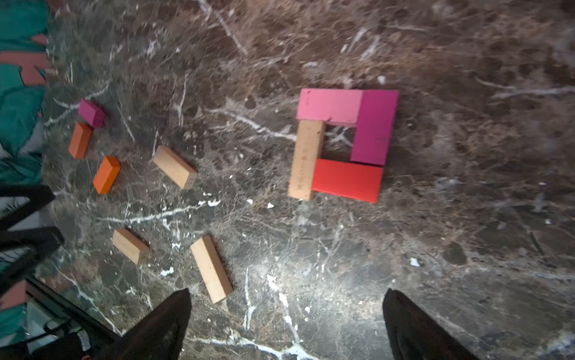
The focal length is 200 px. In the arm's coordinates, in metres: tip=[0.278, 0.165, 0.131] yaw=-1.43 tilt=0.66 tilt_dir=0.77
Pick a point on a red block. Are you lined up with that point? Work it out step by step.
Red block: pixel (352, 180)
Where the gripper would land if lowered vertically: (334, 245)
Error right in the image ≈ 0.019 m
Error up in the image ≈ 0.059 m
Image right, in the arm's axes = (cos(yaw), sin(yaw)) = (cos(-1.43), sin(-1.43)) = (0.140, -0.990)
Image up, in the arm's axes = (-sin(yaw), cos(yaw)) = (0.990, 0.140)
Move = error right × image right + error up × image up = 0.019 × (0.140, -0.990) + 0.059 × (0.990, 0.140) = (0.061, -0.011) m
New position = tip + move = (0.278, 0.165) + (0.061, -0.011) = (0.339, 0.154) m
Distance to move = √(0.061² + (-0.011)²) = 0.062 m
Lined up (within 0.02 m)? 0.062 ≥ 0.02, so no
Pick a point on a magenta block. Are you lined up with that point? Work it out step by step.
Magenta block: pixel (376, 118)
Where the gripper would land if lowered vertically: (334, 245)
Error right in the image ≈ 0.041 m
Error up in the image ≈ 0.110 m
Image right, in the arm's axes = (cos(yaw), sin(yaw)) = (cos(-1.43), sin(-1.43)) = (0.140, -0.990)
Image up, in the arm's axes = (-sin(yaw), cos(yaw)) = (0.990, 0.140)
Move = error right × image right + error up × image up = 0.041 × (0.140, -0.990) + 0.110 × (0.990, 0.140) = (0.115, -0.025) m
New position = tip + move = (0.278, 0.165) + (0.115, -0.025) = (0.393, 0.140) m
Distance to move = √(0.115² + (-0.025)²) = 0.118 m
Lined up (within 0.02 m)? 0.118 ≥ 0.02, so no
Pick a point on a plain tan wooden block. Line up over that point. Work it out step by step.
Plain tan wooden block: pixel (128, 244)
Where the gripper would land if lowered vertically: (334, 245)
Error right in the image ≈ -0.322 m
Error up in the image ≈ -0.028 m
Image right, in the arm's axes = (cos(yaw), sin(yaw)) = (cos(-1.43), sin(-1.43)) = (0.140, -0.990)
Image up, in the arm's axes = (-sin(yaw), cos(yaw)) = (0.990, 0.140)
Move = error right × image right + error up × image up = -0.322 × (0.140, -0.990) + (-0.028) × (0.990, 0.140) = (-0.073, 0.315) m
New position = tip + move = (0.278, 0.165) + (-0.073, 0.315) = (0.205, 0.480) m
Distance to move = √((-0.073)² + 0.315²) = 0.323 m
Lined up before the move (within 0.02 m)? 0.323 ≥ 0.02, so no
